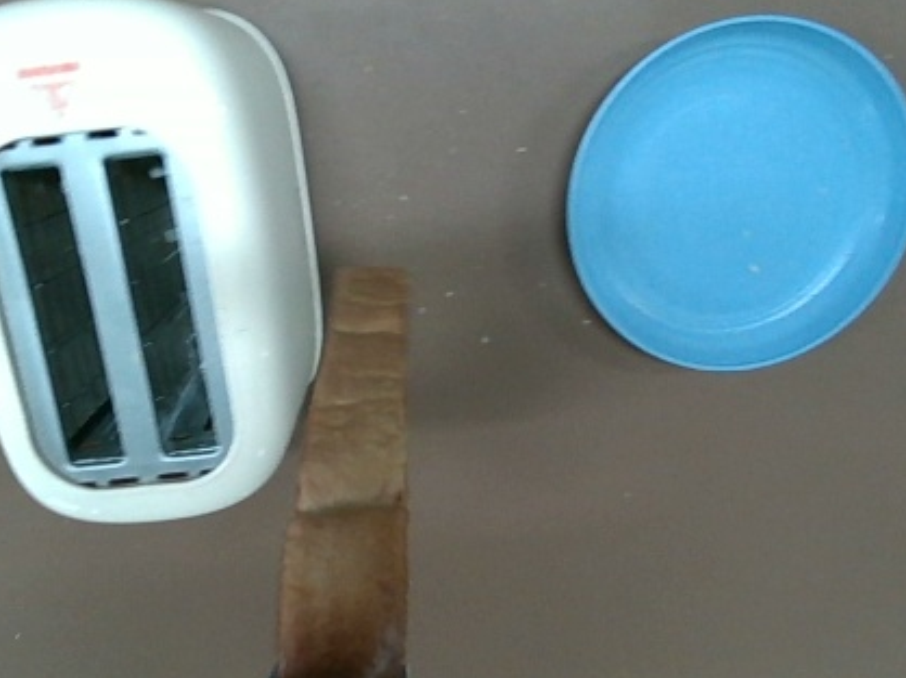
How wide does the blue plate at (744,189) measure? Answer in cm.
20.0 centimetres

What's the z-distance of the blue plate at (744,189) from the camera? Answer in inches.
19.0 inches

